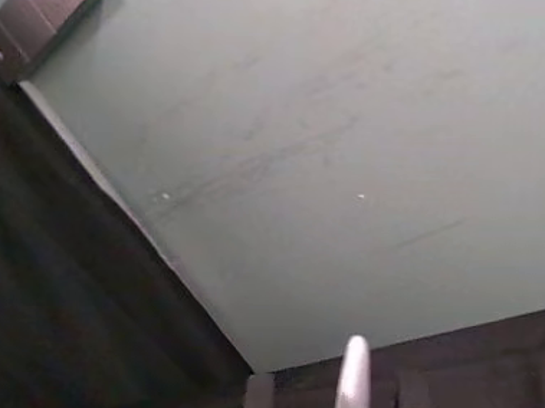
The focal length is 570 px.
camera to the point at (145, 178) distance pls The point at (145, 178) sits about 97.0 cm away.
What's the camera's distance to the point at (212, 335)? That's 104.1 cm.
How far is the point at (145, 178) to the point at (163, 257)? Best guess: 15.1 cm.
How much depth separates the point at (53, 28) from the point at (84, 299)? That's about 15.5 cm.
How far does the point at (212, 335) sit from the point at (84, 299)? I get 23.2 cm.
